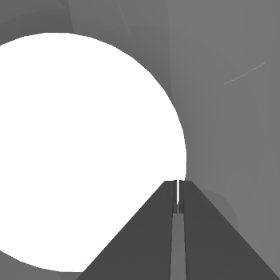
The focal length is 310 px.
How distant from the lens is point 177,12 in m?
0.18

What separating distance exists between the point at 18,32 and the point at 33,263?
0.457 ft

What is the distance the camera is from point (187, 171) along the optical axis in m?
0.19

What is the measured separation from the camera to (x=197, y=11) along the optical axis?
0.17 m

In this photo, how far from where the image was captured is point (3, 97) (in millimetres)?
190

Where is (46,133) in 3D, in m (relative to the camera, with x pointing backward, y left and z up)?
(-0.198, 0.057, 0.004)

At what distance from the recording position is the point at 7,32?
193mm

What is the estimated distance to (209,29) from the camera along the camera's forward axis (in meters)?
0.17

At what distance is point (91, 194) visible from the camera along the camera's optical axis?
202 mm

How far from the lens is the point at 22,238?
20.1 cm

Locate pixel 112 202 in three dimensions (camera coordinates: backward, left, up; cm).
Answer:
(-20.1, 1.7, -4.0)

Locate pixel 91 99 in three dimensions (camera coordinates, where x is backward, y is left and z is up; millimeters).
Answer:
(-189, 29, 24)

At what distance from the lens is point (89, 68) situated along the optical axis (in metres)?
0.18
